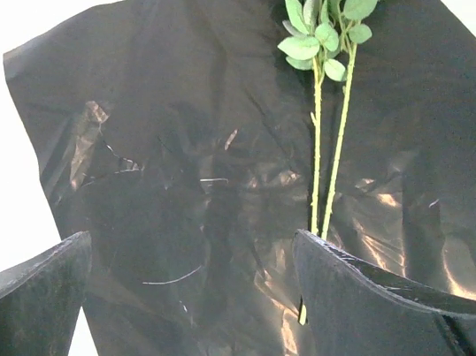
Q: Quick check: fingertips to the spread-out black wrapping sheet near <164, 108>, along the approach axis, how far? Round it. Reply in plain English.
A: The remaining forward travel before the fingers are even with the spread-out black wrapping sheet near <164, 108> is 25 cm.
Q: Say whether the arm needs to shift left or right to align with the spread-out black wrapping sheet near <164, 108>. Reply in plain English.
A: To bring the tool in line with the spread-out black wrapping sheet near <164, 108>, nudge it left.
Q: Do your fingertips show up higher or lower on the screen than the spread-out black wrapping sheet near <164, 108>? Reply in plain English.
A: The fingertips are lower in the image.
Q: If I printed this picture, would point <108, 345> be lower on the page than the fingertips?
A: Yes.
